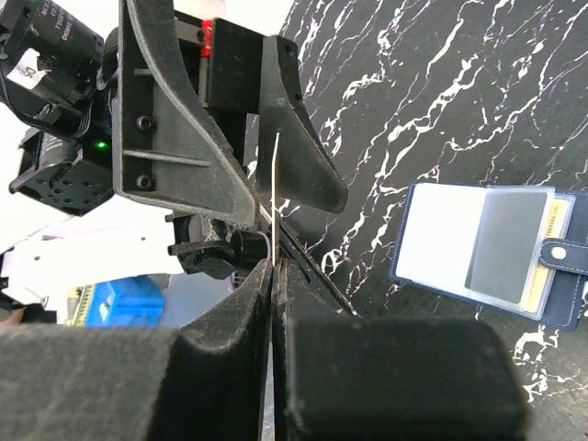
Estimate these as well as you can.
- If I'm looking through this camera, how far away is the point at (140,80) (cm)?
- Roughly 17.2 centimeters.
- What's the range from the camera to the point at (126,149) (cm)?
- Roughly 17.4 centimeters.
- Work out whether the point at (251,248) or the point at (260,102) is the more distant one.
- The point at (251,248).
